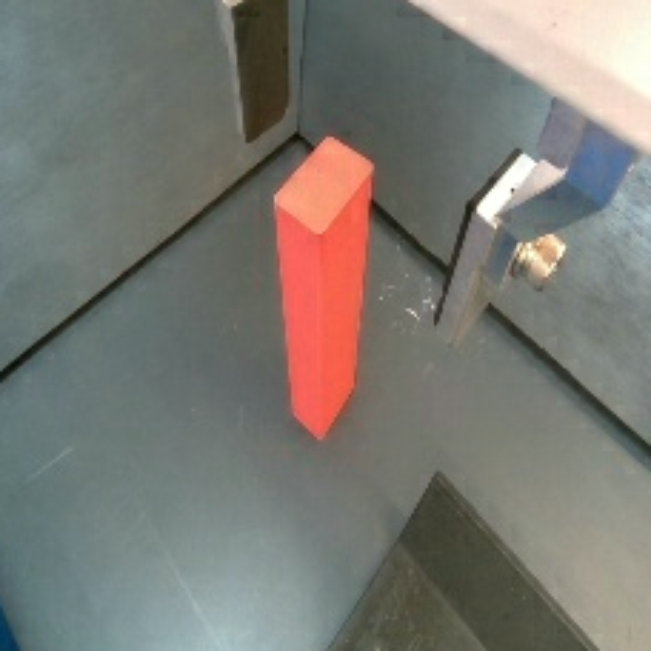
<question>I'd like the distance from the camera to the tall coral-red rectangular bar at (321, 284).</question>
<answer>I'd say 19.7 cm.</answer>
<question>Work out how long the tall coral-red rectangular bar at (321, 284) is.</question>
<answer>That's around 15.0 cm.</answer>
